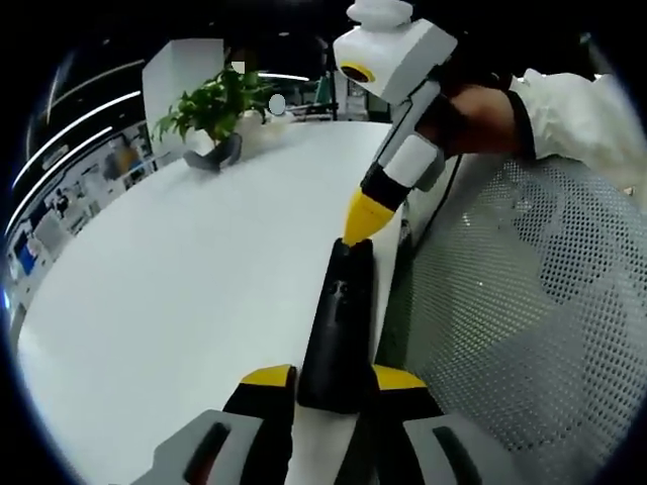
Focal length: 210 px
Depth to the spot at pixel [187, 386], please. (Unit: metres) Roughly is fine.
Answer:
The spot at pixel [187, 386] sits about 0.10 m away.
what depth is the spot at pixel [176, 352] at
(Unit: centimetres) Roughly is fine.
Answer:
That's 12 cm.
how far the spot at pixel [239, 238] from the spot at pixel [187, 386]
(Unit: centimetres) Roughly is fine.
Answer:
Looks like 17 cm.
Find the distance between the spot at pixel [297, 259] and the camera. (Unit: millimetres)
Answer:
It's about 200 mm away.
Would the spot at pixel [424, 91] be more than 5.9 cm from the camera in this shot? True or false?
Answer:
true
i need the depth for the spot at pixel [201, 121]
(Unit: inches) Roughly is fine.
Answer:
The camera is 16 in from the spot at pixel [201, 121].
